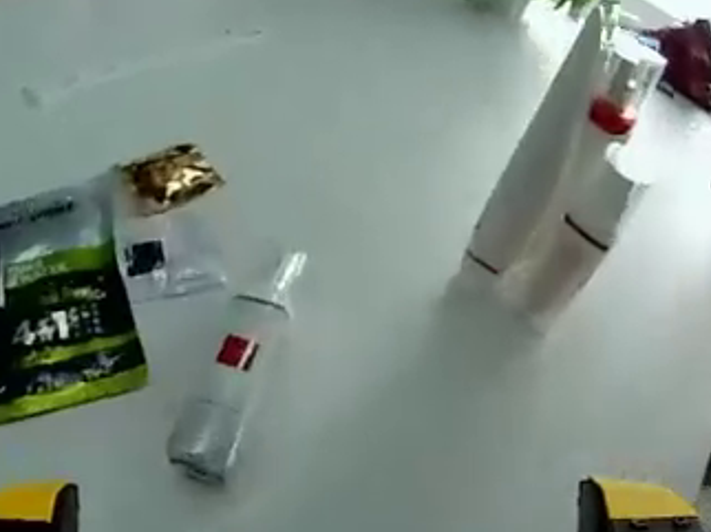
Question: distance camera pixel <206, 133>
Answer: 13.4 inches.

Question: Which of pixel <281, 524> and pixel <135, 54> is at the greater distance from the camera?
Answer: That would be pixel <135, 54>.

Question: pixel <87, 1> vs pixel <352, 235>, which is further away
Answer: That would be pixel <87, 1>.

Question: Range to pixel <113, 480>?
Answer: Approximately 6.5 inches.

Question: What's the camera's distance to pixel <239, 14>?
Answer: 21.3 inches from the camera.

Question: Pixel <135, 54> from pixel <113, 480>, distance?
Answer: Looks like 17.0 inches.

